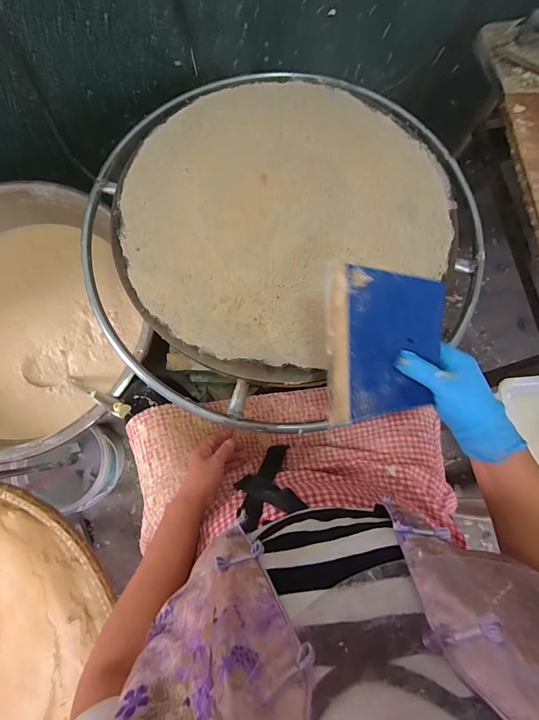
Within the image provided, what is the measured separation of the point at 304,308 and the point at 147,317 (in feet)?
0.82

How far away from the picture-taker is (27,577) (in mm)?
567

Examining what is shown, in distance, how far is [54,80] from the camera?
0.77 metres

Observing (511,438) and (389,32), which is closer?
(511,438)

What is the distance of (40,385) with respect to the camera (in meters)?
0.77

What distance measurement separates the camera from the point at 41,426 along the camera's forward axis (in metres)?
0.75

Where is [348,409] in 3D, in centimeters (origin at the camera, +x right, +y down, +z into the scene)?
(9.7, 6.1, 43.9)

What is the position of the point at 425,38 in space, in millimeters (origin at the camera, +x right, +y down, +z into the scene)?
(374, -776, 859)

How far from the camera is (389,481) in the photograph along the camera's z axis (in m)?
0.55

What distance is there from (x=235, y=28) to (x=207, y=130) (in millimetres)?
328

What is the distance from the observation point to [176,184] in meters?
0.61

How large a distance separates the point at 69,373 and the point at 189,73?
75.5 centimetres

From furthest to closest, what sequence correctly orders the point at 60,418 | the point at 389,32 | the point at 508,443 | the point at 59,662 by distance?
the point at 389,32, the point at 60,418, the point at 59,662, the point at 508,443

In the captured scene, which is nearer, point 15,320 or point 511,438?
point 511,438

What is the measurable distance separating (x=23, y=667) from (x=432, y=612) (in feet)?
2.20

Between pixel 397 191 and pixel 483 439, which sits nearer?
pixel 483 439

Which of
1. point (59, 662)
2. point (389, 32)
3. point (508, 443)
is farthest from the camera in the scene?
point (389, 32)

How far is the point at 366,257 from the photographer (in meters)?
0.59

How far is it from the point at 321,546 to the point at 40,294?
841mm

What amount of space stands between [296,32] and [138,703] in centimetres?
112.2

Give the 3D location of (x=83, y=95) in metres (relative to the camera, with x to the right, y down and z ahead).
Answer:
(-0.449, -0.635, 0.818)

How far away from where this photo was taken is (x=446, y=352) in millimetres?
402

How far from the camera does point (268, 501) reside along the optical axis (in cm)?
45.2
